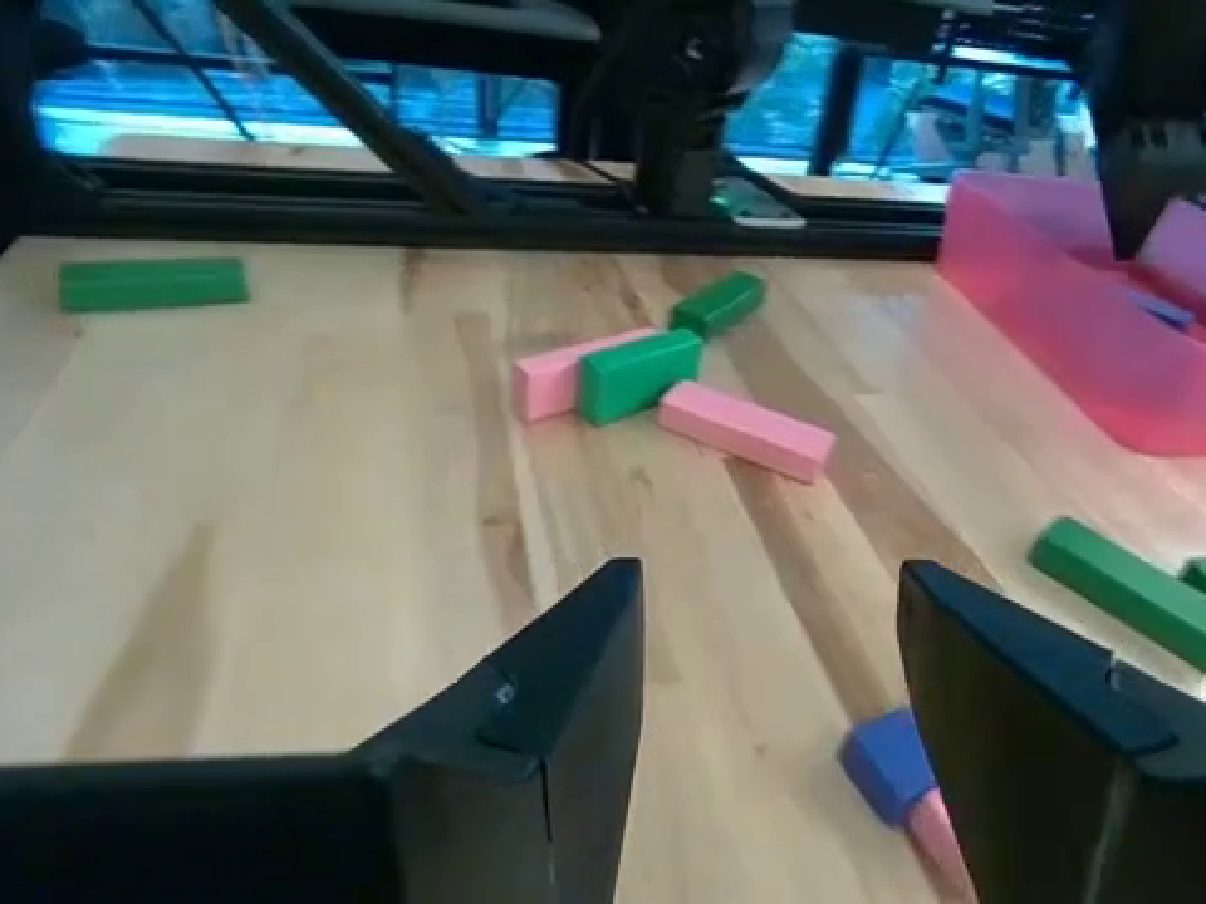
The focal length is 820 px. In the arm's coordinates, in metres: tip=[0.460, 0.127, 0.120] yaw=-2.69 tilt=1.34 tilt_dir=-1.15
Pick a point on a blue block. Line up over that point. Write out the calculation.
Blue block: at (885, 767)
Spot straight below the gripper: below the image
Error right in the image ≈ 0.051 m
Error up in the image ≈ 0.059 m
Image right, in the arm's axes = (cos(yaw), sin(yaw)) = (cos(-2.69), sin(-2.69)) = (-0.900, -0.436)
Image up, in the arm's axes = (-sin(yaw), cos(yaw)) = (0.436, -0.900)
Move = error right × image right + error up × image up = 0.051 × (-0.900, -0.436) + 0.059 × (0.436, -0.900) = (-0.020, -0.075) m
Target = tip + move = (0.460, 0.127) + (-0.020, -0.075) = (0.440, 0.052) m
Length of the move = √((-0.020)² + (-0.075)²) = 0.078 m
Lined up before the move (within 0.02 m)? 0.078 ≥ 0.02, so no
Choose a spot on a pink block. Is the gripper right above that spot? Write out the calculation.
Pink block: at (724, 423)
Spot straight below the gripper: below the image
Error right in the image ≈ 0.006 m
Error up in the image ≈ 0.221 m
Image right, in the arm's axes = (cos(yaw), sin(yaw)) = (cos(-2.69), sin(-2.69)) = (-0.900, -0.436)
Image up, in the arm's axes = (-sin(yaw), cos(yaw)) = (0.436, -0.900)
Move = error right × image right + error up × image up = 0.006 × (-0.900, -0.436) + 0.221 × (0.436, -0.900) = (0.091, -0.202) m
Target = tip + move = (0.460, 0.127) + (0.091, -0.202) = (0.551, -0.075) m
Length of the move = √(0.091² + (-0.202)²) = 0.222 m
Lined up (within 0.02 m)? 0.222 ≥ 0.02, so no
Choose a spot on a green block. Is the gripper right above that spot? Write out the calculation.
Green block: at (1104, 573)
Spot straight below the gripper: below the image
Error right in the image ≈ 0.152 m
Error up in the image ≈ 0.152 m
Image right, in the arm's axes = (cos(yaw), sin(yaw)) = (cos(-2.69), sin(-2.69)) = (-0.900, -0.436)
Image up, in the arm's axes = (-sin(yaw), cos(yaw)) = (0.436, -0.900)
Move = error right × image right + error up × image up = 0.152 × (-0.900, -0.436) + 0.152 × (0.436, -0.900) = (-0.071, -0.203) m
Target = tip + move = (0.460, 0.127) + (-0.071, -0.203) = (0.389, -0.076) m
Length of the move = √((-0.071)² + (-0.203)²) = 0.215 m
Lined up (within 0.02 m)? 0.215 ≥ 0.02, so no
